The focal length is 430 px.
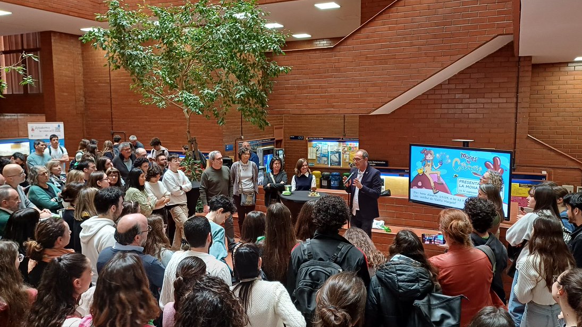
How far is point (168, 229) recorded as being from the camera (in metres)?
6.79

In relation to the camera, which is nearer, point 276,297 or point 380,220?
point 276,297

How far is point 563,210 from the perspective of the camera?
212 inches

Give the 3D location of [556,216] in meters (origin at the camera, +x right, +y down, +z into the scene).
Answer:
(2.42, 0.48, 3.97)

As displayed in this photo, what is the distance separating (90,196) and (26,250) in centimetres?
116

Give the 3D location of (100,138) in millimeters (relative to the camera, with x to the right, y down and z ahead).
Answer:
(-5954, -789, 13357)

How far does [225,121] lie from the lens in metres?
11.6

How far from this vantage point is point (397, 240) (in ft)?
9.23

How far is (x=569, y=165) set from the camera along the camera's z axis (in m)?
8.42

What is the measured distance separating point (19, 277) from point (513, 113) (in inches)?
334

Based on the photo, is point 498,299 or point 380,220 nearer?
point 498,299

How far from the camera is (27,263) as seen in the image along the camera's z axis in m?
3.23

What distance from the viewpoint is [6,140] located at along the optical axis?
11450 millimetres

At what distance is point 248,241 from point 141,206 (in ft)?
6.55

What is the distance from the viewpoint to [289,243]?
3.46 metres

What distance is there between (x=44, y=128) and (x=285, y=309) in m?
11.6

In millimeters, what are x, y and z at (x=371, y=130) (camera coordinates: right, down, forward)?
(1795, -744, 9648)

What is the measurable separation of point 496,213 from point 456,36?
4.35 meters

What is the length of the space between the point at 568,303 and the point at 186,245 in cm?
268

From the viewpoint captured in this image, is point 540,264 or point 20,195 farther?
point 20,195

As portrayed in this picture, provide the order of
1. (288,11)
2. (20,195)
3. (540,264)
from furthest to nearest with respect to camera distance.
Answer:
1. (288,11)
2. (20,195)
3. (540,264)

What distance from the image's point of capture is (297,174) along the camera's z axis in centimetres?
787

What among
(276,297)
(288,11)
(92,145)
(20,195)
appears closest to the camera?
(276,297)
